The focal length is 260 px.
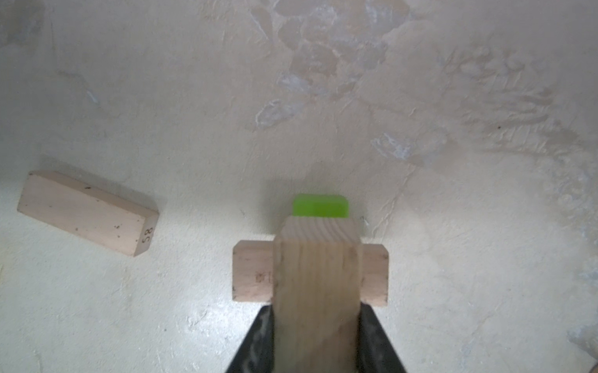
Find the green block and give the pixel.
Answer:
(320, 205)

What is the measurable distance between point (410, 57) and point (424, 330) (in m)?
0.164

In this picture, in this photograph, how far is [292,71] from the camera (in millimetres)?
164

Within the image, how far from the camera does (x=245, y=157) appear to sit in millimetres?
170

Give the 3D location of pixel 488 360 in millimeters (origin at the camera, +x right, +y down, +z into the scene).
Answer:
(124, 106, 169)

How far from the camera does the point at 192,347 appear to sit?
0.183 m

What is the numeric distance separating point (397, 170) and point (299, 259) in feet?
0.341

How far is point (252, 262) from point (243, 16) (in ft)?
0.453

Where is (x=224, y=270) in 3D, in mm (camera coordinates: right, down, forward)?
(-48, 50, 177)

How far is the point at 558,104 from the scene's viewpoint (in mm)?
152

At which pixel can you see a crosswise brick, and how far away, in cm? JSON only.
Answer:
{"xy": [253, 272], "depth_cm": 13.1}

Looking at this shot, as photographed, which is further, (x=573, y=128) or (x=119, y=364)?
(x=119, y=364)

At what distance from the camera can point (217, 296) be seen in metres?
0.179

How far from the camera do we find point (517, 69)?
15.3cm

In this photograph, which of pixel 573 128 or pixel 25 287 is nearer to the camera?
pixel 573 128

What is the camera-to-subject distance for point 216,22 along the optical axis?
0.541ft

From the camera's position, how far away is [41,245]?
18.5cm

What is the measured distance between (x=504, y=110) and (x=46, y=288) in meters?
0.315

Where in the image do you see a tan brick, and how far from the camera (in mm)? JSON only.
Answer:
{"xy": [315, 264], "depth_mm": 86}
